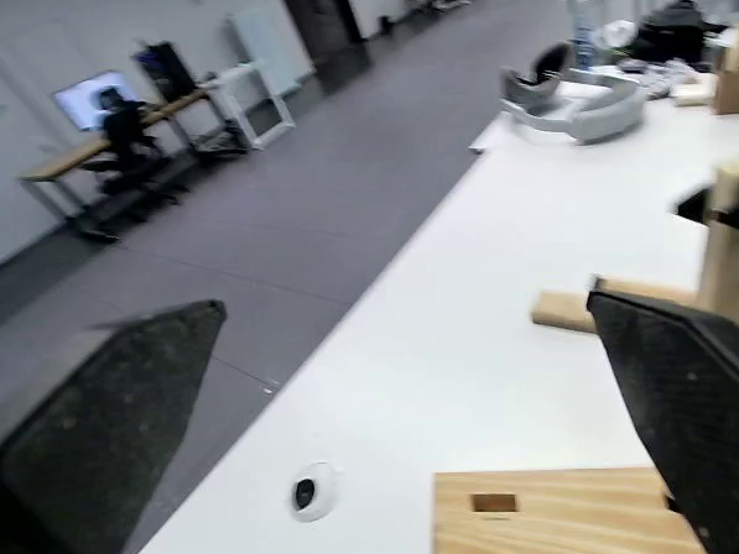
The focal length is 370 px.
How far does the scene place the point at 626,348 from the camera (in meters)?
0.079

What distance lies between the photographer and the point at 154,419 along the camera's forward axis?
0.222 feet

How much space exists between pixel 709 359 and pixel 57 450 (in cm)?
9.6

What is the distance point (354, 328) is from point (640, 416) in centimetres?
46.5

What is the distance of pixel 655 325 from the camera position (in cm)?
7.0

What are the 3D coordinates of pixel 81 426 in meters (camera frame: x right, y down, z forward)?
(-0.041, 0.021, 0.054)

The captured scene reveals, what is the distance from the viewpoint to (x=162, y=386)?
0.232ft

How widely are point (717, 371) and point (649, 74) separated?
102.1 centimetres

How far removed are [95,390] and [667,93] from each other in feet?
3.309

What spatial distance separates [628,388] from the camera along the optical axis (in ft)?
0.262

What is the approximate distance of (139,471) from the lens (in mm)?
63

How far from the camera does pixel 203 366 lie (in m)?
0.086

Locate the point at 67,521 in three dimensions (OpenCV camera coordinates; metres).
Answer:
(-0.041, 0.034, 0.051)

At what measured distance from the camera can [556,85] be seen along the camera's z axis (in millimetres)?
778

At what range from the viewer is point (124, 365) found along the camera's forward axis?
0.206 ft

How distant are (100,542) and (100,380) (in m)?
0.024

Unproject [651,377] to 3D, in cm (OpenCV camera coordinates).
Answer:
(5.6, 2.0, 7.2)
